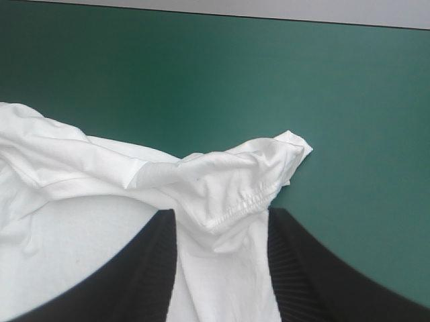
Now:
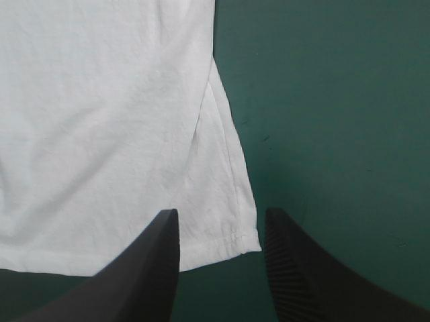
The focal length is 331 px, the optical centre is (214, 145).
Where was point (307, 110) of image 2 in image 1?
out of view
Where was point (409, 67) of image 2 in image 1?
out of view
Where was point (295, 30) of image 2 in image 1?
out of view
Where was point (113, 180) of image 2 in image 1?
out of view
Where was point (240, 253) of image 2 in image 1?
out of view
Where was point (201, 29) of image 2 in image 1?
out of view
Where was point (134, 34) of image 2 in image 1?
out of view
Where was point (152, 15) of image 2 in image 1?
out of view
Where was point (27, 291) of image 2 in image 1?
out of view
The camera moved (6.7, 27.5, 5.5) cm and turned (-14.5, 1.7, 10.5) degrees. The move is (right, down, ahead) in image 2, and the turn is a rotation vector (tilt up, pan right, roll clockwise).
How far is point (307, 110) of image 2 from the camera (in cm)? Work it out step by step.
Same point in image 1: out of view, so can't triangulate
Depth by eye: about 28.2 cm
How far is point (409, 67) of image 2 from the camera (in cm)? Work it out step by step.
Same point in image 1: out of view, so can't triangulate
Depth by eye: about 27.3 cm
